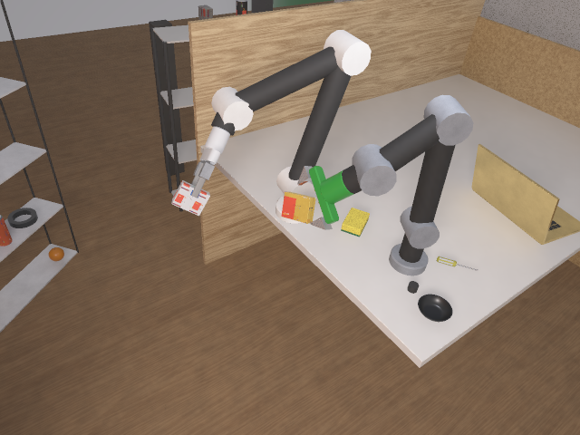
**Question:** How far does the camera sit from the bowl at x=435, y=307? (in feet) Reply in plain English.
**Answer:** The bowl at x=435, y=307 appears at a camera distance of 4.2 ft.

**Question:** Range to the sponge at x=355, y=222? (in feet) Reply in plain English.
**Answer:** From the viewpoint of this photo, the sponge at x=355, y=222 is 4.9 ft away.

**Question:** Camera distance of the box at x=188, y=199? (in feet) Reply in plain English.
**Answer:** Seen from the camera, the box at x=188, y=199 lies at a depth of 4.3 ft.

**Question:** what is distance of the spot at x=52, y=245 to the camera
(in feet) Reply in plain English.
**Answer:** In this image, the depth of the spot at x=52, y=245 is roughly 7.5 ft.

**Question:** Camera distance of the spot at x=439, y=414? (in feet) Reply in plain English.
**Answer:** The distance from the camera to the spot at x=439, y=414 is 5.8 ft.

**Question:** Depth reading at the spot at x=332, y=51? (in feet) Reply in plain English.
**Answer:** From the lens, the spot at x=332, y=51 is about 4.1 ft away.

**Question:** Let me check the distance from the bowl at x=435, y=307 to the box at x=188, y=199. (in feet) Reply in plain English.
**Answer:** The straight-line distance between the bowl at x=435, y=307 and the box at x=188, y=199 is 2.5 ft.

**Question:** Which one is deeper in the image, the spot at x=209, y=97 or the spot at x=297, y=108? Reply in plain English.
**Answer:** Of the spot at x=297, y=108 and the spot at x=209, y=97, the camera is farther from the spot at x=297, y=108.

